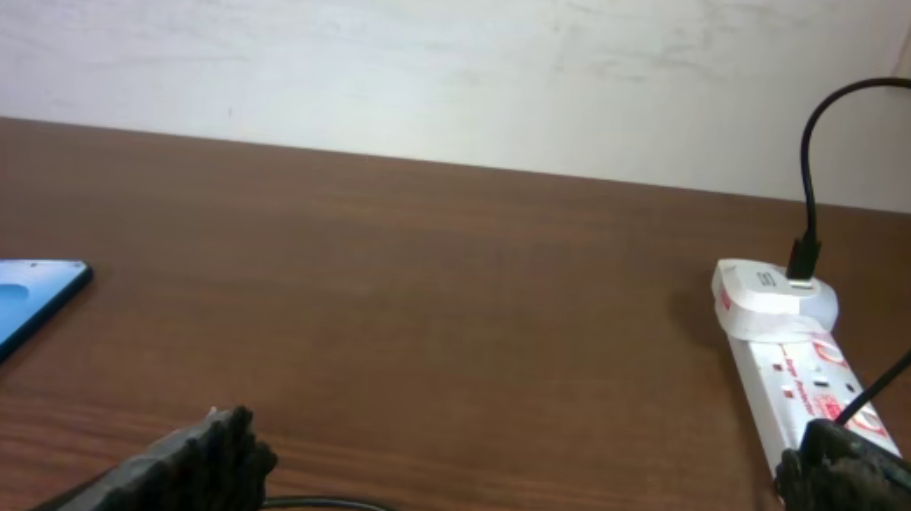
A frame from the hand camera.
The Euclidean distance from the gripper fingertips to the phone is 43.1 centimeters.
